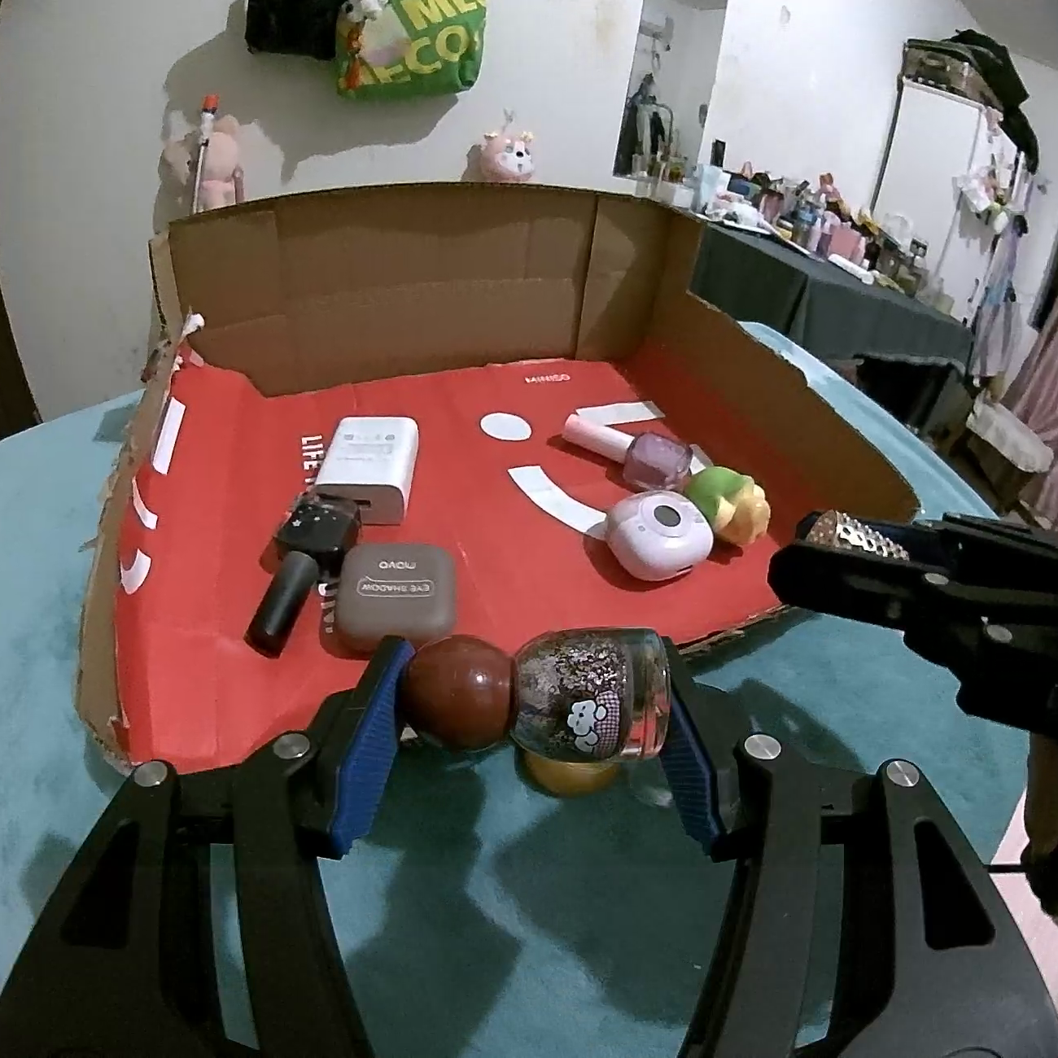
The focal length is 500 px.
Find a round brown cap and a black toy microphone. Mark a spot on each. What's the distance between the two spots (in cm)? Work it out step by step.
Round brown cap: pixel (458, 693), depth ≈ 9.4 cm
Black toy microphone: pixel (301, 562), depth ≈ 19.3 cm
Offset across the image ≈ 8.1 cm
Depth offset = 19.3 − 9.4 = 9.9 cm
Straight-line distance = √(offset across the image² + depth offset²) = √(8.1² + 9.9²) = 12.8 cm
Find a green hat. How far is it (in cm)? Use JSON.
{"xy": [728, 505], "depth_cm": 23.6}
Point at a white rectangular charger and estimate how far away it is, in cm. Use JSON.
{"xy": [370, 469], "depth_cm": 22.7}
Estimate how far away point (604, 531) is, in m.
0.252
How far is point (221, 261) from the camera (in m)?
0.231
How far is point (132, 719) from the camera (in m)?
0.112
